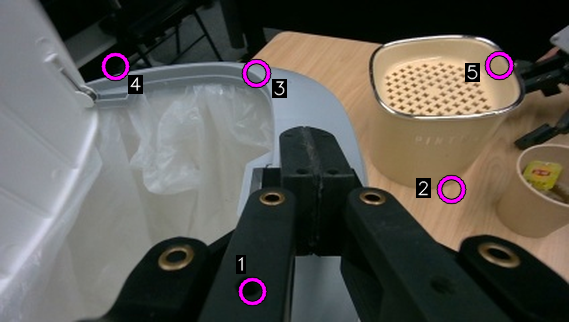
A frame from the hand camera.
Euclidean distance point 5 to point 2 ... 152 mm.
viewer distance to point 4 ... 1983 mm.
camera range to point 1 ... 53 mm.
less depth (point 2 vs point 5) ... Point 5.
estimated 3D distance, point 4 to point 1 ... 2350 mm.
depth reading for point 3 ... 170 mm.
